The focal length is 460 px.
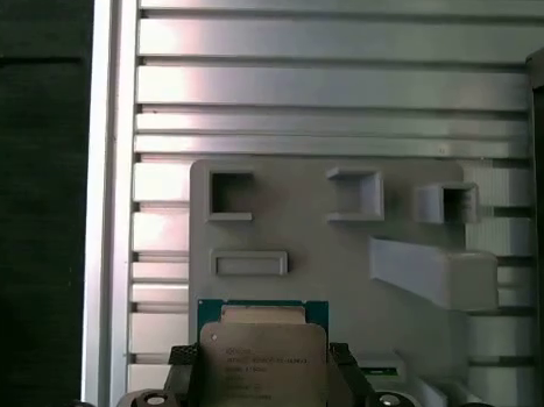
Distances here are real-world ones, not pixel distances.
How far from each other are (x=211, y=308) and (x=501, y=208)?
30.5cm

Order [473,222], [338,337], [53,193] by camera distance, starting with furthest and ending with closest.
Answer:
[53,193] → [338,337] → [473,222]

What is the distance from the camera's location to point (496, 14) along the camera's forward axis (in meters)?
0.392

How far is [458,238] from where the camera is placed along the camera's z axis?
37.9 cm

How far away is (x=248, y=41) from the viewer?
14.73 inches

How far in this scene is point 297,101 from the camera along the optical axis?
1.234 feet

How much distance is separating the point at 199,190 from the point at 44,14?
1115mm

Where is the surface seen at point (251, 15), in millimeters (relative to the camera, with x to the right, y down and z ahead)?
(-17, -156, 376)

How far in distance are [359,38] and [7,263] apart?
1.111 metres

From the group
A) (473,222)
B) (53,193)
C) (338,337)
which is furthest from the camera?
(53,193)

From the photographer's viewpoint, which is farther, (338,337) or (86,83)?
(86,83)

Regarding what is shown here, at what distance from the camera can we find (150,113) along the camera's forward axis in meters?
0.368

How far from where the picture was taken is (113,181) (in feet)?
1.200

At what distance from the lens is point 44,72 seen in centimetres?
117.5

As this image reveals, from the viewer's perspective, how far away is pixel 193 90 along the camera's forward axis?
1.213 ft

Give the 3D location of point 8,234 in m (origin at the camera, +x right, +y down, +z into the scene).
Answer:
(-0.683, 0.081, 1.147)

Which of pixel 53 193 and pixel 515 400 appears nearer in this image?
pixel 515 400

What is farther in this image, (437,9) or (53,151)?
(53,151)

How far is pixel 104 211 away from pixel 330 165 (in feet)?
0.601

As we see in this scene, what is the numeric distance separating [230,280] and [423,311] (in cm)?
15.3

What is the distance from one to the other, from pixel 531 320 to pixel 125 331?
0.323 meters

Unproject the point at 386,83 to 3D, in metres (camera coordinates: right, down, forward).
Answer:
(0.093, -0.099, 0.383)

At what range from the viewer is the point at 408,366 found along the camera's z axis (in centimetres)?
37.2
